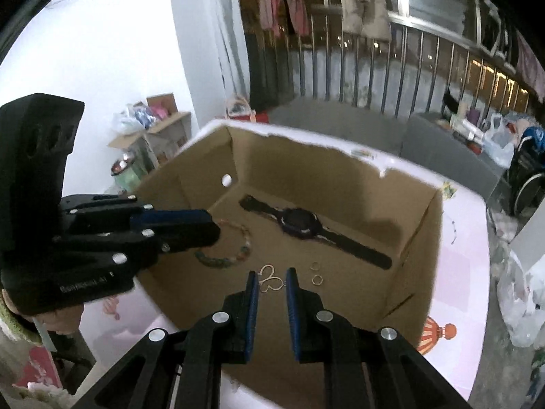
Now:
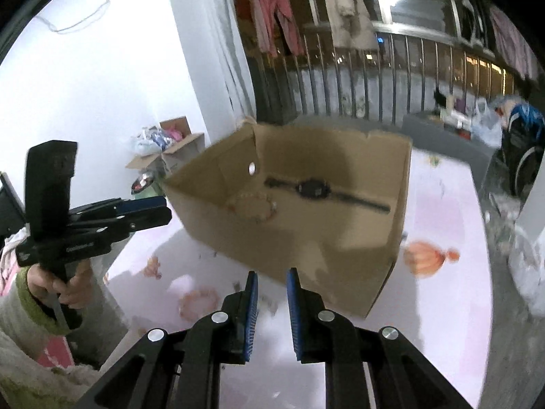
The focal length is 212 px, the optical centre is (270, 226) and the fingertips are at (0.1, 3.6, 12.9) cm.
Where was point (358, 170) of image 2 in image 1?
[361, 208]
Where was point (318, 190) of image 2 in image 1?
[306, 228]
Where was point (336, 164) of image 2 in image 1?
[333, 195]
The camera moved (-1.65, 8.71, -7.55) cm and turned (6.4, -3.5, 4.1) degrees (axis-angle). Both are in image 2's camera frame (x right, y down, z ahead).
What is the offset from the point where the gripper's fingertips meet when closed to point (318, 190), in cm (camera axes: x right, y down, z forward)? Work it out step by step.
Match in image 1: (306, 228)
Lens distortion: small
Corrected for the turn = (306, 228) rotated by (-6.4, 3.5, -4.1) degrees = (321, 249)
Shift in y = 249 − 190 = 59 px
Pixels from centre = 249 − 226 = 23 px
Depth = (focal length × move down − pixels from centre × move ahead) ÷ shift = (212 × 8.71 − 23 × (-7.55)) ÷ 59 = (1846.52 − (-173.65)) ÷ 59 = 2020.17 ÷ 59 = 34.2 cm
Right of the camera ≈ 7.9 cm
Down from the camera ≈ -5.8 cm
From the fingertips = (right, down, depth) − fingertips = (7.9, -5.8, 34.2) − (0.1, 3.6, 12.9) = (7.8, -9.4, 21.3) cm
Would the fingertips close on that exact spot? no
